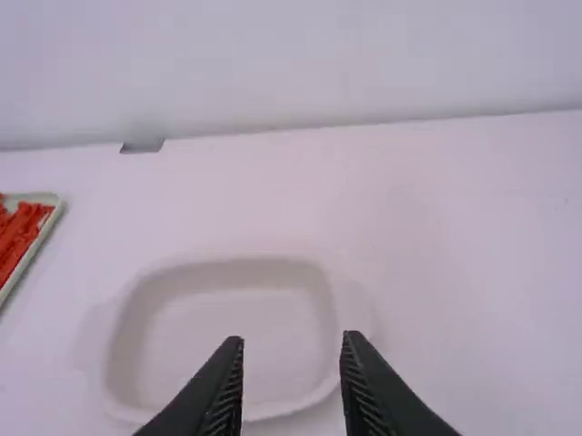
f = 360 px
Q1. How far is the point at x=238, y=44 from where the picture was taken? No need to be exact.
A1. Approximately 0.48 metres

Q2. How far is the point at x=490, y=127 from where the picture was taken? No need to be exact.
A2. Approximately 0.53 metres

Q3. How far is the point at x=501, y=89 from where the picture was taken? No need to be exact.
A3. Approximately 0.53 metres

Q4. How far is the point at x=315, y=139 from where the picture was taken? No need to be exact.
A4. Approximately 0.54 metres

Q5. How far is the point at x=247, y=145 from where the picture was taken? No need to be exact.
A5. Approximately 0.54 metres

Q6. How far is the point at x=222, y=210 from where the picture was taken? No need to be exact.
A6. Approximately 0.44 metres

